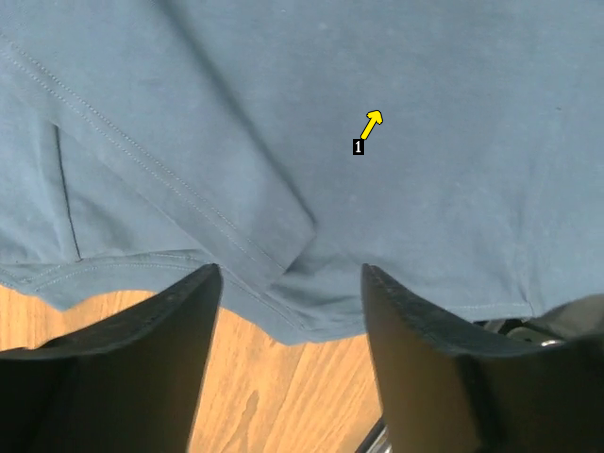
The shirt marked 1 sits 9.6 centimetres from the gripper's fingertips.
